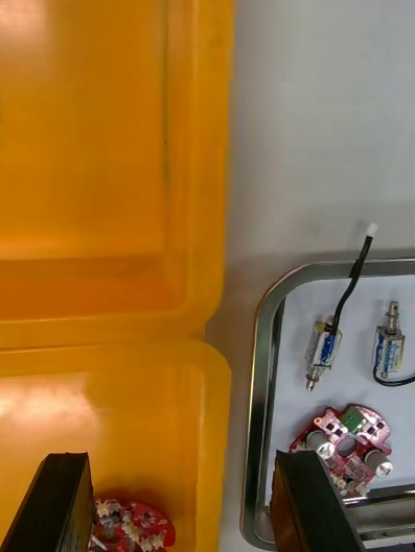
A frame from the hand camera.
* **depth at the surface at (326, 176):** 25 centimeters
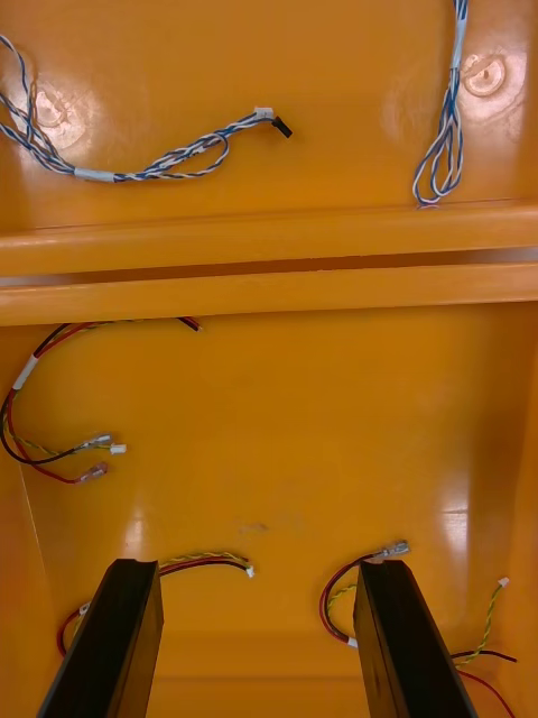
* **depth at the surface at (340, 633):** 29 centimeters
